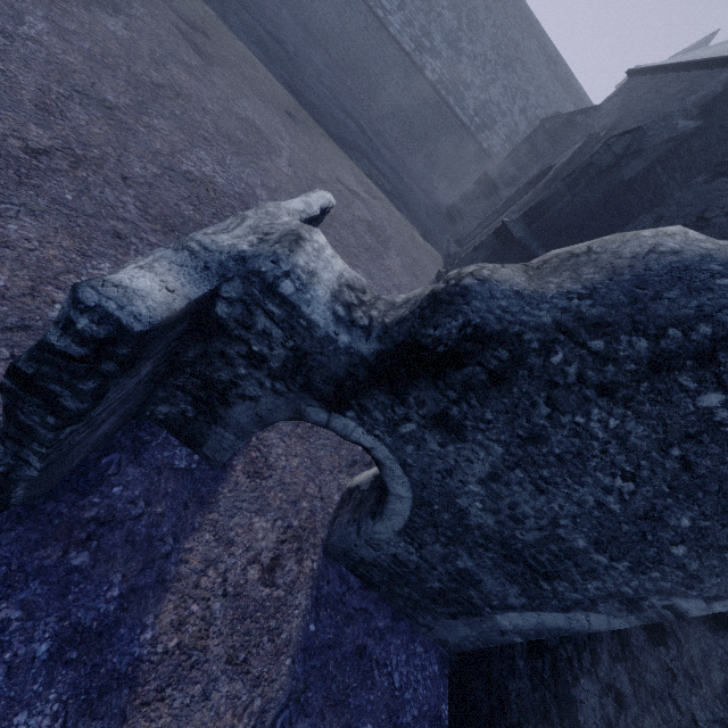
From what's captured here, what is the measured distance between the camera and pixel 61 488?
244 cm

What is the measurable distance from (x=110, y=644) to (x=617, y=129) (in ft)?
48.1

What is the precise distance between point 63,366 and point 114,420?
89 centimetres

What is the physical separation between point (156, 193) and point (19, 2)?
323 cm

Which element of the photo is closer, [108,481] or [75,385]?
[75,385]

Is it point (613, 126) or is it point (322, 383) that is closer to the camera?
point (322, 383)

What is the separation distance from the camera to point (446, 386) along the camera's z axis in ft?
7.20

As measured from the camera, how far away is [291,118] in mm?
9711

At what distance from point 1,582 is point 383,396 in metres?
2.41

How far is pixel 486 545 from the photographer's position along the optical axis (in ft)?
9.38

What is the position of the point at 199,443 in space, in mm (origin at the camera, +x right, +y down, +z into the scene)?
(-1386, 666, 3068)

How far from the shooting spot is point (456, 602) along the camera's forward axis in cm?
335

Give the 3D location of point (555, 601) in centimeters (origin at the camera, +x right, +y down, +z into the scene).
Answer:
(157, 194, 298)

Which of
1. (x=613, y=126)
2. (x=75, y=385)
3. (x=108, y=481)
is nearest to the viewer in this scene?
(x=75, y=385)

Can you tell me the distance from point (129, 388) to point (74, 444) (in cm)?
39

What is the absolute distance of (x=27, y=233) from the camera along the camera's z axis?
3.21m

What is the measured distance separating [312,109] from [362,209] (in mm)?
4699

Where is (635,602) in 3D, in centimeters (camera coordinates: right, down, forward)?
(205, 180, 275)

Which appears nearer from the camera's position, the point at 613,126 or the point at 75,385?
the point at 75,385

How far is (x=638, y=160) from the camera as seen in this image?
8.21 m

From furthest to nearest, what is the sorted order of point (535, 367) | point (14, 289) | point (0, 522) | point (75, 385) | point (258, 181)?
point (258, 181) > point (14, 289) > point (0, 522) > point (535, 367) > point (75, 385)

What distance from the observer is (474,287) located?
196cm

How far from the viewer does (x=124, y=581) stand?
2.40m
